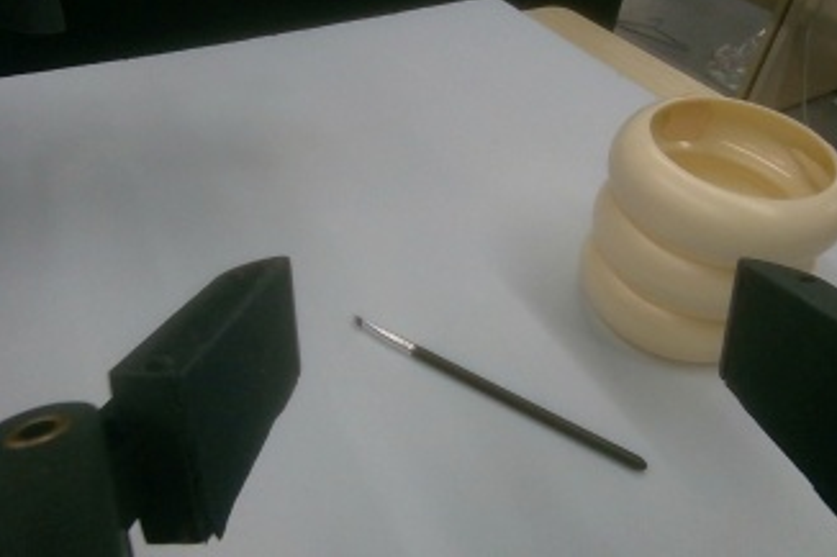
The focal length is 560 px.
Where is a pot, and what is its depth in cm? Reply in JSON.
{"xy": [715, 222], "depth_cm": 21.4}
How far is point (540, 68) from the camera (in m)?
0.495
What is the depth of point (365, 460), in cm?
23.3
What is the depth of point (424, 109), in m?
0.433
